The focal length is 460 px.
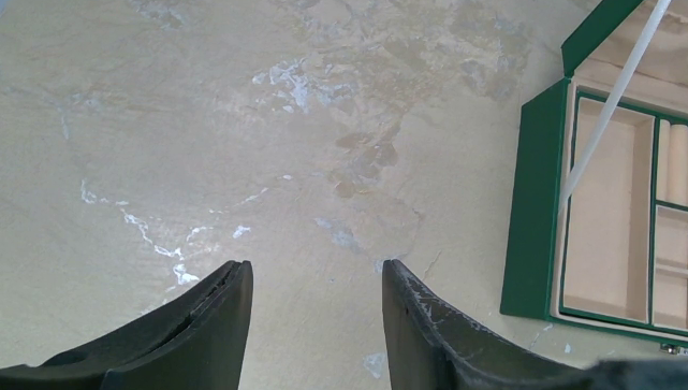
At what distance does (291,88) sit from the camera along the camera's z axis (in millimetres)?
353

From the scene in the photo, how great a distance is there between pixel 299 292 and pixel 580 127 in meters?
0.229

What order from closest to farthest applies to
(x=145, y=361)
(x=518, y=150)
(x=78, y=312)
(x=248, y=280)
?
1. (x=145, y=361)
2. (x=248, y=280)
3. (x=78, y=312)
4. (x=518, y=150)

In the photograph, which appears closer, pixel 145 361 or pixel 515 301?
pixel 145 361

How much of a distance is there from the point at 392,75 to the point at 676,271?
248 mm

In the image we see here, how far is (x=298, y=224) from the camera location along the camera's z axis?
0.335 metres

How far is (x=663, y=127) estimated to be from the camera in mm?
335

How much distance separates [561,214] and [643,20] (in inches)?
5.28

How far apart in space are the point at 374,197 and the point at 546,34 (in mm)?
215

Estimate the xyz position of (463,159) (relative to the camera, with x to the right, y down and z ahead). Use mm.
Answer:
(94, -28, 365)

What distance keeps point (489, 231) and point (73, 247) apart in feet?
0.985

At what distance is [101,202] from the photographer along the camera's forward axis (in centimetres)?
31.6

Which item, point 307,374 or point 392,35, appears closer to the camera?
point 307,374

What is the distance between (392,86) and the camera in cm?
36.7

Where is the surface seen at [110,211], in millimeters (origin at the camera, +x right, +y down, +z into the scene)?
(-162, 11, 316)

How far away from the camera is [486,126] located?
0.374 meters

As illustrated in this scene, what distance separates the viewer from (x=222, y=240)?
0.325 m

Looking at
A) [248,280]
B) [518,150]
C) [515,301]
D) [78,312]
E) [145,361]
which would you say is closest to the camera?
[145,361]

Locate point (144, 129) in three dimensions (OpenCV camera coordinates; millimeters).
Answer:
(-144, -47, 329)

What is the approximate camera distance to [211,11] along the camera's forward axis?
0.354 m

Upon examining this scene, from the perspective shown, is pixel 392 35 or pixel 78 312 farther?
pixel 392 35

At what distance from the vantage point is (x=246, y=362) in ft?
1.027

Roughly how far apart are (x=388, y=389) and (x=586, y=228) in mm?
181
